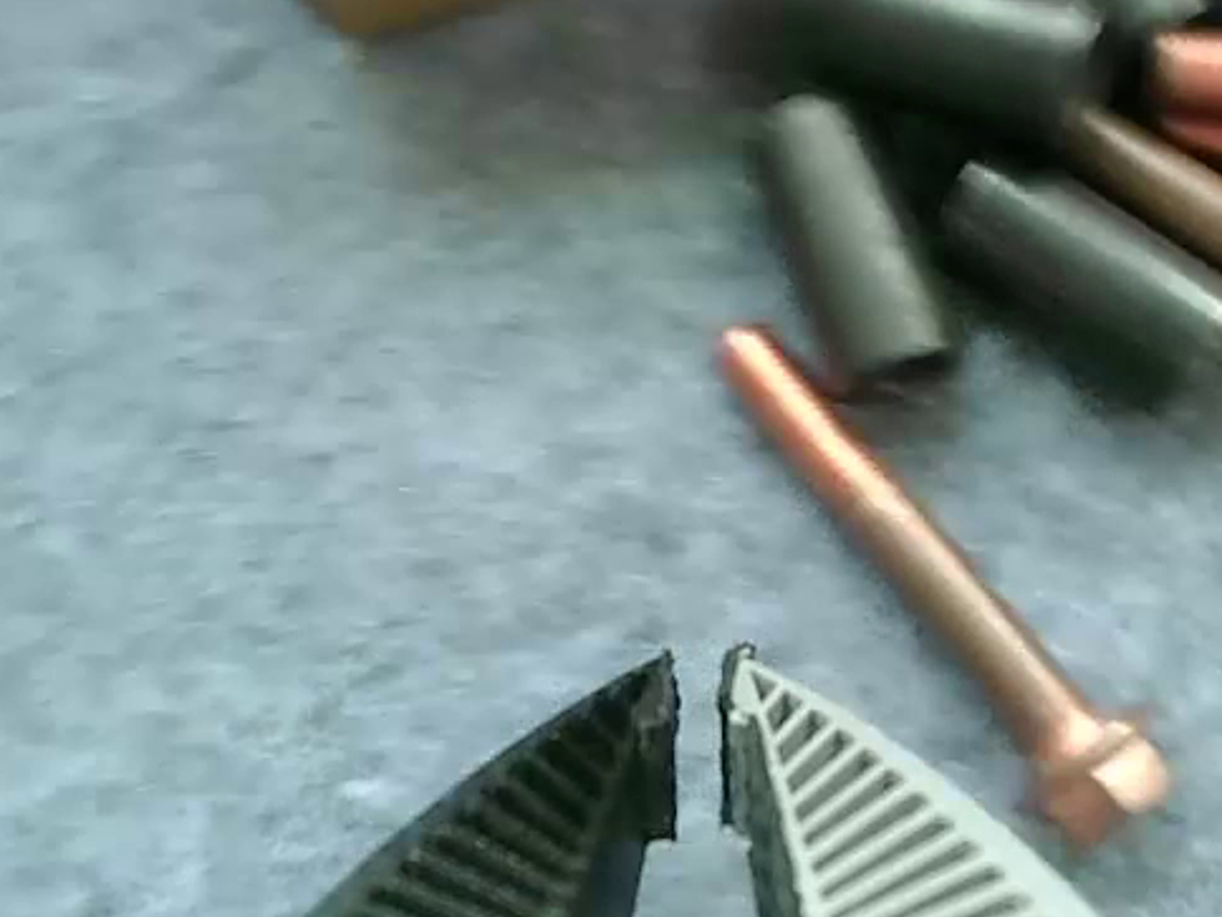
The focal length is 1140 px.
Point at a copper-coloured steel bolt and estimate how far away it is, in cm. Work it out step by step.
Pixel: (1099, 771)
Endpoints: (728, 335), (1130, 818)
Apparent span = sqrt((1130 - 728)^2 + (818 - 335)^2) = 628 px
Actual span ≈ 7.5 cm
Distance from the camera = focal length * actual span / apparent span = 1140 * 7.5 / 628 = 13.6 cm
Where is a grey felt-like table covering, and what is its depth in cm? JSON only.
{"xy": [347, 448], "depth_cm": 16.2}
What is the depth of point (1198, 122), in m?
0.140
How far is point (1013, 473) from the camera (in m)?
0.145
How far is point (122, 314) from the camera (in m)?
0.172
